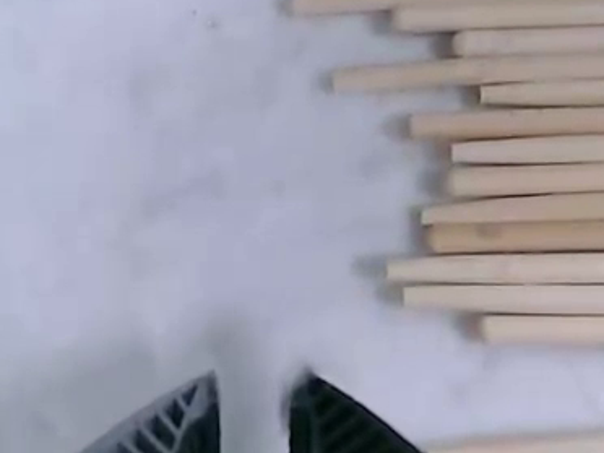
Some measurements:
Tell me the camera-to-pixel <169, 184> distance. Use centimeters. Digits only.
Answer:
14
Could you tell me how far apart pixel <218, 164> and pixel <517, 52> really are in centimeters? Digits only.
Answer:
6
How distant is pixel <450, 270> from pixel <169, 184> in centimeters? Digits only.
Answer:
5
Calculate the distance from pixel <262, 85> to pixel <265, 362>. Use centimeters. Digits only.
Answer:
5
